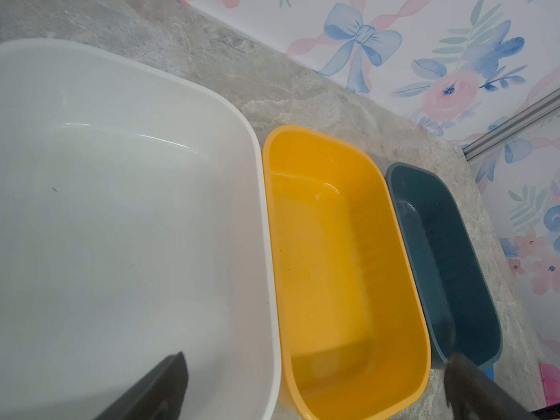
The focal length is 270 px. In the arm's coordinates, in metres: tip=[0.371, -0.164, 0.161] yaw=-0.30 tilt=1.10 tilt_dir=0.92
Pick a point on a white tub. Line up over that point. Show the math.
White tub: at (105, 265)
Spot straight below the gripper: (202, 378)
Error right in the image: about -0.080 m
Error up in the image: about 0.065 m
Image right, in the arm's axes = (cos(yaw), sin(yaw)) = (cos(-0.30), sin(-0.30)) = (0.955, -0.296)
Image up, in the arm's axes = (-sin(yaw), cos(yaw)) = (0.296, 0.955)
Move = error right * image right + error up * image up = -0.080 * (0.955, -0.296) + 0.065 * (0.296, 0.955) = (-0.057, 0.086) m
Target = tip + move = (0.371, -0.164) + (-0.057, 0.086) = (0.314, -0.078) m
Length of the move = sqrt((-0.057)^2 + 0.086^2) = 0.103 m
Lined up to begin with (within 0.02 m)? 0.103 >= 0.02, so no
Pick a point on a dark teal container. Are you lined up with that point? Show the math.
Dark teal container: at (459, 309)
Spot straight below the gripper: (202, 378)
Error right in the image: about 0.344 m
Error up in the image: about 0.081 m
Image right, in the arm's axes = (cos(yaw), sin(yaw)) = (cos(-0.30), sin(-0.30)) = (0.955, -0.296)
Image up, in the arm's axes = (-sin(yaw), cos(yaw)) = (0.296, 0.955)
Move = error right * image right + error up * image up = 0.344 * (0.955, -0.296) + 0.081 * (0.296, 0.955) = (0.352, -0.024) m
Target = tip + move = (0.371, -0.164) + (0.352, -0.024) = (0.723, -0.188) m
Length of the move = sqrt(0.352^2 + (-0.024)^2) = 0.353 m
Lined up (within 0.02 m)? 0.353 >= 0.02, so no
